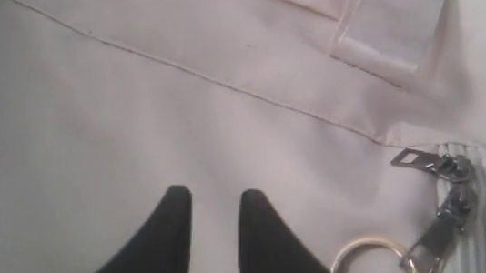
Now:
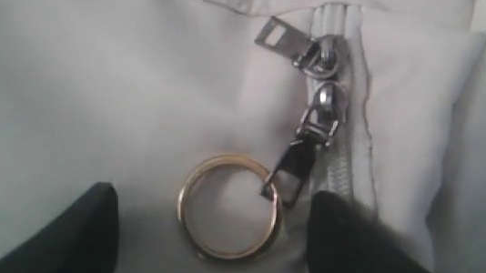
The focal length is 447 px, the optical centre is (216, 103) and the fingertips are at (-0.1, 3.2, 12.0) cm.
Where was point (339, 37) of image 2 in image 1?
[468, 161]
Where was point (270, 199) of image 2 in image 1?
[408, 272]
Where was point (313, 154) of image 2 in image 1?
[450, 233]
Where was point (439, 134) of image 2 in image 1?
out of view
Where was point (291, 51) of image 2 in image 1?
[426, 165]
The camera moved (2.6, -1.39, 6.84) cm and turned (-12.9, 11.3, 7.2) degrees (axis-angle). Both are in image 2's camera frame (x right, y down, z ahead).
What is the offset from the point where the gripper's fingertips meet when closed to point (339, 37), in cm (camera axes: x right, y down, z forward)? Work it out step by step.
In image 1: (468, 161)
Lens distortion: too large to triangulate
Depth by eye ≈ 12.5 cm
Right of the camera = (x − centre x) × depth ÷ focal length = (339 − 216) × 12.5 ÷ 447 = 3.4 cm
Down from the camera = (y − centre y) × depth ÷ focal length = (37 − 103) × 12.5 ÷ 447 = -1.8 cm
From the fingertips = (right, down, depth) − fingertips = (3.4, -1.8, 12.5) − (-0.1, 3.2, 12.0) = (3.5, -5.0, 0.5) cm
Would closing now pinch that exact spot? no
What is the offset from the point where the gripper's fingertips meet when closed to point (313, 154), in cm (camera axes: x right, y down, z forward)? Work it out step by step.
In image 1: (450, 233)
Lens distortion: small
Corrected for the turn = (450, 233) rotated by (12.9, -11.3, -7.2) degrees = (348, 101)
Parallax in y = 101 − 154 = -53 px
Pixels from centre = 101 − 103 = -2 px
Depth = (focal length × move down − pixels from centre × move ahead) ÷ parallax = (447 × (-1.39) − (-2) × 6.84) ÷ (-53) = (-621.33 − (-13.68)) ÷ (-53) = -607.65 ÷ (-53) = 11.5 cm
Right of the camera = (x − centre x) × depth ÷ focal length = (313 − 216) × 11.5 ÷ 447 = 2.5 cm
Down from the camera = (y − centre y) × depth ÷ focal length = (154 − 103) × 11.5 ÷ 447 = 1.3 cm
From the fingertips = (right, down, depth) − fingertips = (2.5, 1.3, 11.5) − (-0.1, 3.2, 12.0) = (2.6, -1.9, -0.5) cm
Would closing now pinch that exact spot? no
